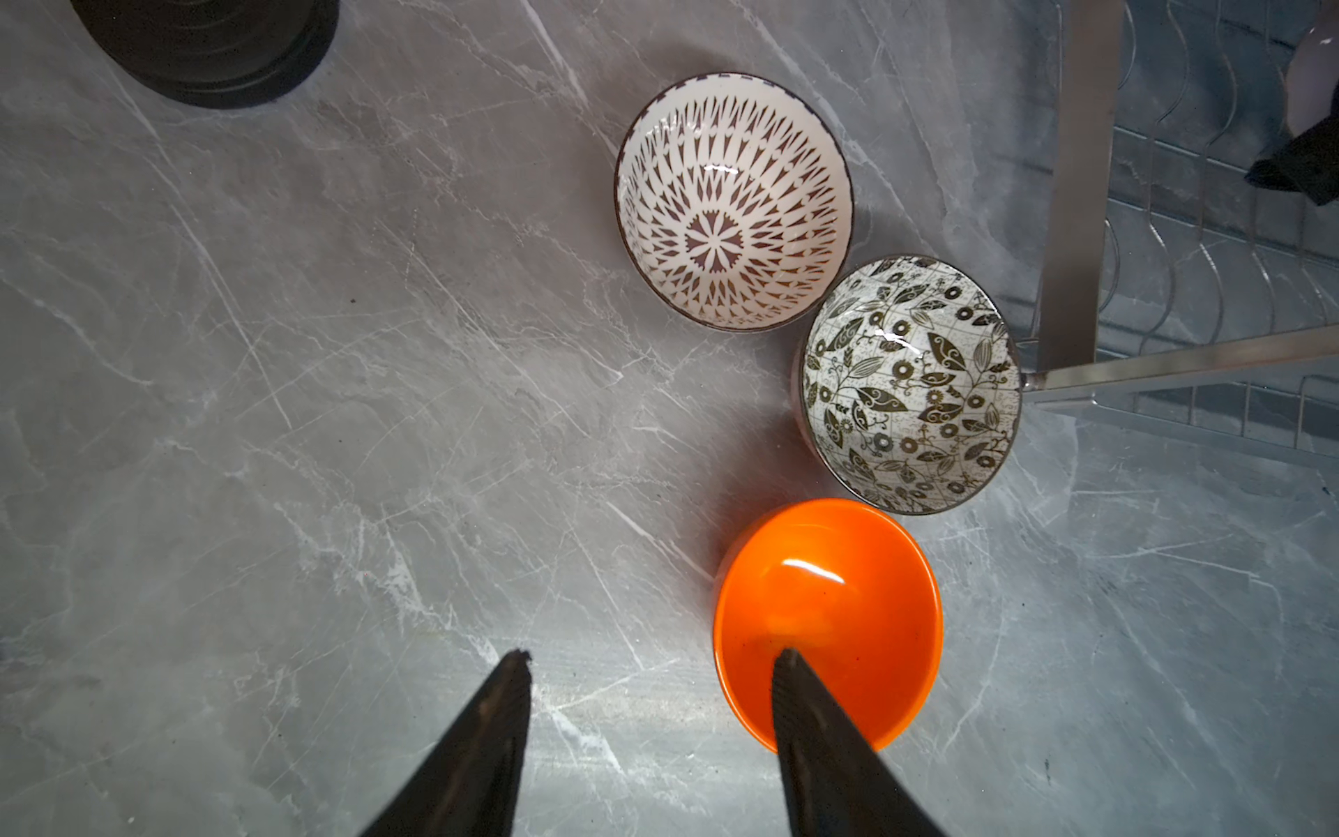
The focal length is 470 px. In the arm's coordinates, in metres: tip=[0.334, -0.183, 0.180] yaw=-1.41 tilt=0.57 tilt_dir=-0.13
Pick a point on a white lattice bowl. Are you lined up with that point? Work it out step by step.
White lattice bowl: at (731, 203)
Going straight down, the gripper lands at: (602, 534)
Error right in the picture ≈ 0.069 m
Error up in the picture ≈ 0.168 m
Picture right, in the arm's axes = (cos(yaw), sin(yaw)) = (cos(-1.41), sin(-1.41)) = (0.160, -0.987)
Picture up, in the arm's axes = (-sin(yaw), cos(yaw)) = (0.987, 0.160)
Move = error right × picture right + error up × picture up = 0.069 × (0.160, -0.987) + 0.168 × (0.987, 0.160) = (0.177, -0.041) m
Goal = tip + move = (0.334, -0.183) + (0.177, -0.041) = (0.511, -0.224) m
Distance to move = √(0.177² + (-0.041)²) = 0.182 m
Lined up (within 0.02 m)? 0.182 ≥ 0.02, so no
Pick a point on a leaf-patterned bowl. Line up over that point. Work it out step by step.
Leaf-patterned bowl: at (909, 384)
Going straight down, the gripper lands at: (602, 534)
Error right in the picture ≈ 0.174 m
Error up in the picture ≈ 0.076 m
Picture right, in the arm's axes = (cos(yaw), sin(yaw)) = (cos(-1.41), sin(-1.41)) = (0.160, -0.987)
Picture up, in the arm's axes = (-sin(yaw), cos(yaw)) = (0.987, 0.160)
Move = error right × picture right + error up × picture up = 0.174 × (0.160, -0.987) + 0.076 × (0.987, 0.160) = (0.103, -0.160) m
Goal = tip + move = (0.334, -0.183) + (0.103, -0.160) = (0.437, -0.343) m
Distance to move = √(0.103² + (-0.160)²) = 0.190 m
Already lined up (within 0.02 m)? 0.190 ≥ 0.02, so no
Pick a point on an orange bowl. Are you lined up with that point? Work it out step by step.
Orange bowl: at (834, 579)
Going straight down, the gripper lands at: (602, 534)
Error right in the picture ≈ 0.120 m
Error up in the picture ≈ -0.022 m
Picture right, in the arm's axes = (cos(yaw), sin(yaw)) = (cos(-1.41), sin(-1.41)) = (0.160, -0.987)
Picture up, in the arm's axes = (-sin(yaw), cos(yaw)) = (0.987, 0.160)
Move = error right × picture right + error up × picture up = 0.120 × (0.160, -0.987) + (-0.022) × (0.987, 0.160) = (-0.003, -0.122) m
Goal = tip + move = (0.334, -0.183) + (-0.003, -0.122) = (0.331, -0.305) m
Distance to move = √((-0.003)² + (-0.122)²) = 0.122 m
Lined up (within 0.02 m)? 0.122 ≥ 0.02, so no
